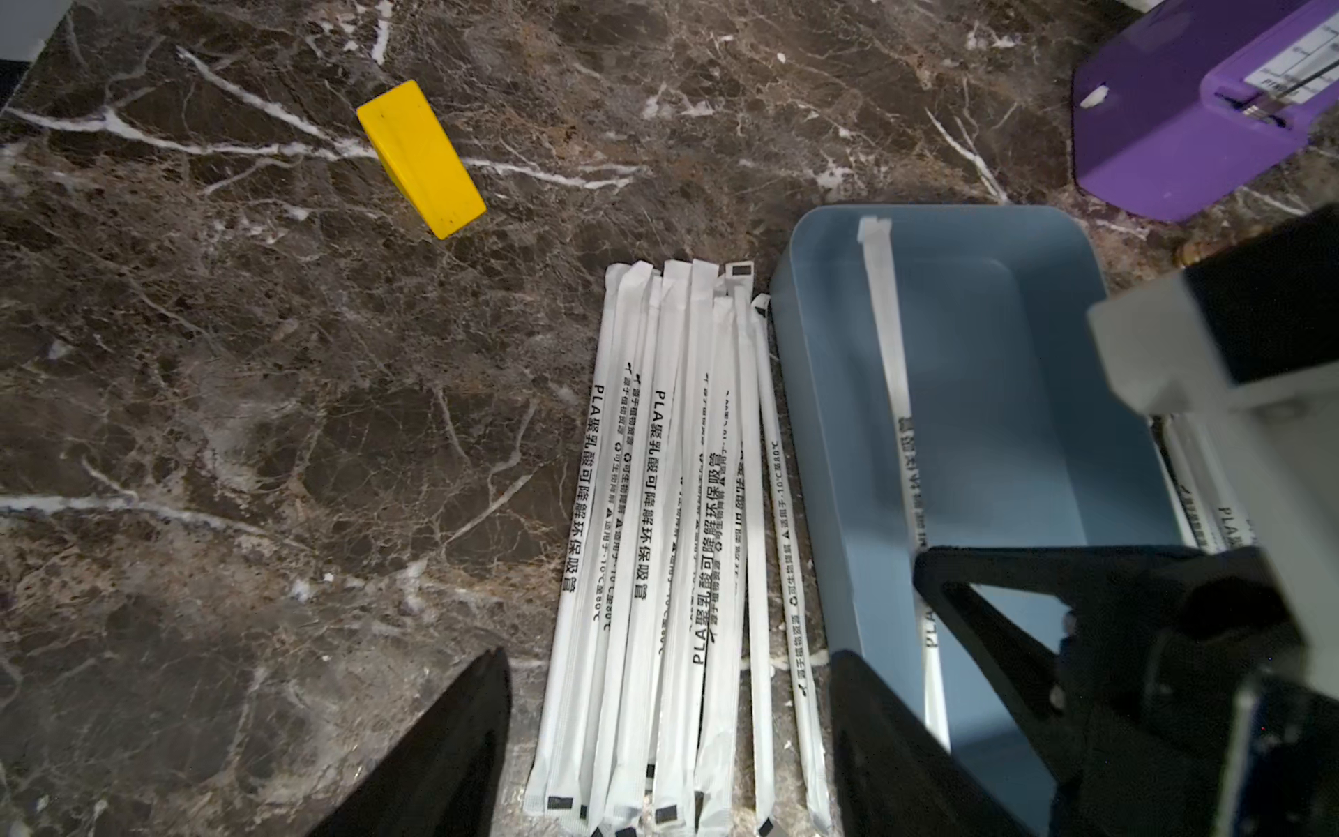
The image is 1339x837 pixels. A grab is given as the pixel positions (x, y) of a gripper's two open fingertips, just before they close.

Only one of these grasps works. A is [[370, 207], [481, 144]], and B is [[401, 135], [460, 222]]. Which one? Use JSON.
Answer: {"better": "A", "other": "slips"}

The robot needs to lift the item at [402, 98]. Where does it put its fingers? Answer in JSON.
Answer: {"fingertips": [[384, 207], [475, 151]]}

